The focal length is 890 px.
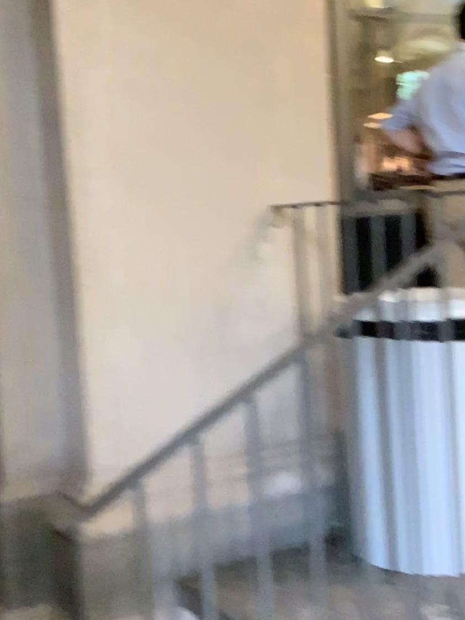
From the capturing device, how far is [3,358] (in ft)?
8.05

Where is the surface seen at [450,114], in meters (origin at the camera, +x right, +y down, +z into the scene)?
(0.87, -0.78, 3.59)

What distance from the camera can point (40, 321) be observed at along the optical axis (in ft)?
7.95

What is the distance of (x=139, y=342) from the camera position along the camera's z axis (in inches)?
96.8

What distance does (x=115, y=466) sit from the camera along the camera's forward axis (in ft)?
7.90

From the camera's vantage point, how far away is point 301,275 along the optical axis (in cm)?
278

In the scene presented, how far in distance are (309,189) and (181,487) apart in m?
1.00

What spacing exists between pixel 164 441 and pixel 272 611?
56 centimetres

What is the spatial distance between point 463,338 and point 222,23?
1.13 metres

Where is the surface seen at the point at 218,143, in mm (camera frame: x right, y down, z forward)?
(-40, -480, 2554)

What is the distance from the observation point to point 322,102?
2758 millimetres

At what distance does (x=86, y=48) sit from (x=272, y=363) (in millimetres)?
1048

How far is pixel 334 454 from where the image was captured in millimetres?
2652

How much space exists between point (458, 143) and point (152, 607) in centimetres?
219

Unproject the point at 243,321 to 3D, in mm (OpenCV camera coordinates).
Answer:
(32, 34, 2624)

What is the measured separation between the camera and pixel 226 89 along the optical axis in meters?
2.56

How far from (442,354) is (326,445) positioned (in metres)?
0.51

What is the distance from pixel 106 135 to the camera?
2368mm
